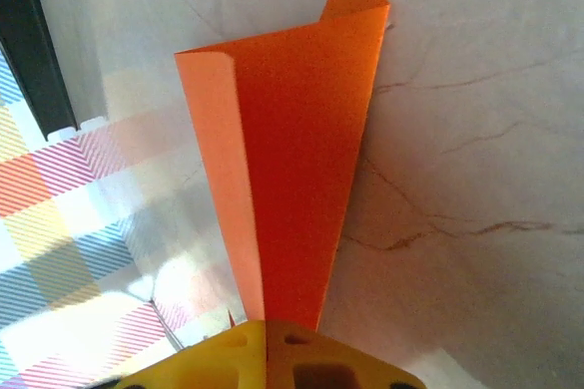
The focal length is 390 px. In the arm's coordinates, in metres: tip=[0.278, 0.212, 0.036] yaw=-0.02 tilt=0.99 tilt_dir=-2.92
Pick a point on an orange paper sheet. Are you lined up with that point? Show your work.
Orange paper sheet: at (279, 99)
Where the gripper would land if lowered vertically: (314, 312)
Offset right in the picture ~ -0.007 m
Offset up in the picture ~ 0.057 m
Picture right, in the arm's axes = (cos(yaw), sin(yaw)) = (cos(-0.02), sin(-0.02)) = (1.000, -0.020)
Picture up, in the arm's axes = (-sin(yaw), cos(yaw)) = (0.020, 1.000)
Move = offset right * picture right + offset up * picture up = -0.007 * (1.000, -0.020) + 0.057 * (0.020, 1.000) = (-0.006, 0.057) m
New position = tip + move = (0.278, 0.212) + (-0.006, 0.057) = (0.272, 0.269) m
Distance to move = sqrt((-0.006)**2 + 0.057**2) = 0.057 m
Lined up (within 0.02 m)? 0.057 >= 0.02, so no
